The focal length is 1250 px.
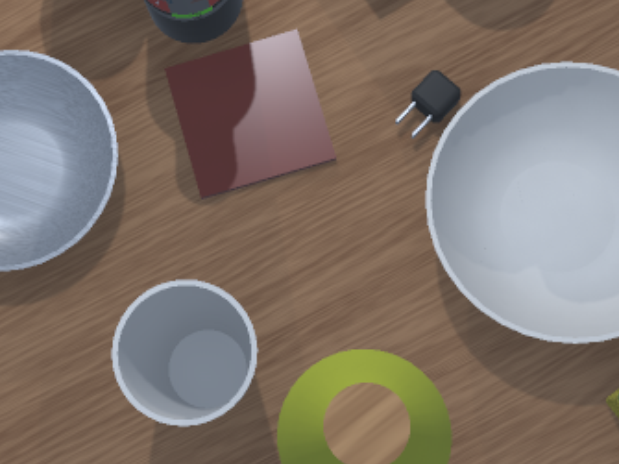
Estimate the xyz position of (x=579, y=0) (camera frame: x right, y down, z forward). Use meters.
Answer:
(0.165, -0.141, 0.772)

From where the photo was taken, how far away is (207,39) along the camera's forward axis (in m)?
0.77

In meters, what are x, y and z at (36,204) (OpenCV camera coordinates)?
(-0.167, -0.017, 0.756)

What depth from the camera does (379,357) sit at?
1.772 ft

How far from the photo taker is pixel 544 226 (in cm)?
74.2

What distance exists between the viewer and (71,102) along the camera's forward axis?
0.76 m

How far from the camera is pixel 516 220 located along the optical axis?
744mm

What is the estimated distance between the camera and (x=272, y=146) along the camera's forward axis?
2.481 feet

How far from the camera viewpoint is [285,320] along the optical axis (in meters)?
0.74

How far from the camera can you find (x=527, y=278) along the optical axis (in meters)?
0.74

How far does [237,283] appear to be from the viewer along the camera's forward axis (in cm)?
74.6
